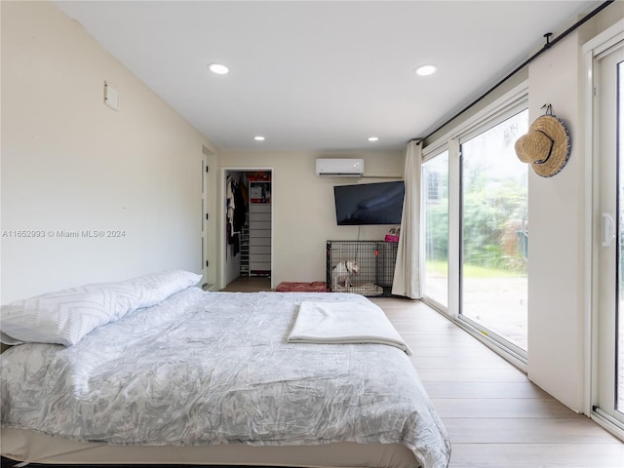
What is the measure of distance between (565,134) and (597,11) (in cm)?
63

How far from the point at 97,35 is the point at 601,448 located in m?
3.62

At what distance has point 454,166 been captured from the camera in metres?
3.21

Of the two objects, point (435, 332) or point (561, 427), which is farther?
point (435, 332)

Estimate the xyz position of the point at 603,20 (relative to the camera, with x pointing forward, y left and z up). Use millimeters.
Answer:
(1559, -1609, 1178)

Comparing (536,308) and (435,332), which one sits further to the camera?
(435,332)

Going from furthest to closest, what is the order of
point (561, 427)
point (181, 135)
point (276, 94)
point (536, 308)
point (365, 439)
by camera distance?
point (181, 135), point (276, 94), point (536, 308), point (561, 427), point (365, 439)

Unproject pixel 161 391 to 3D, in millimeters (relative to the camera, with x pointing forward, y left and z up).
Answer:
(1025, 548, -573)

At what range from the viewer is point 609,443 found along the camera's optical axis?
55.2 inches

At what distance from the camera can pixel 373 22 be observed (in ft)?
5.50

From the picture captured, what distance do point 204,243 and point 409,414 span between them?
365 centimetres

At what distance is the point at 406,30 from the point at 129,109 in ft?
6.82

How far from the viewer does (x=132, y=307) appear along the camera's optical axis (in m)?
1.51

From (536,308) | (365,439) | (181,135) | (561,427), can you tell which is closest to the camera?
(365,439)

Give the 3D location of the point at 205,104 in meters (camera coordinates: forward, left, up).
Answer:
(2.82, 1.07, 1.29)

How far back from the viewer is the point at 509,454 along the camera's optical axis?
133cm

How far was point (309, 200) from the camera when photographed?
4.70m

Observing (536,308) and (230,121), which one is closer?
(536,308)

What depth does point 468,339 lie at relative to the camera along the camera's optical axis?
2.71 metres

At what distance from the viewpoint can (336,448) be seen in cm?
103

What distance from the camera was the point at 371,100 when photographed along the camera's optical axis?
275 centimetres

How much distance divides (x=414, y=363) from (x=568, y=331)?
1.00m

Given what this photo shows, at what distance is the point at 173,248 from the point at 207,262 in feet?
4.31
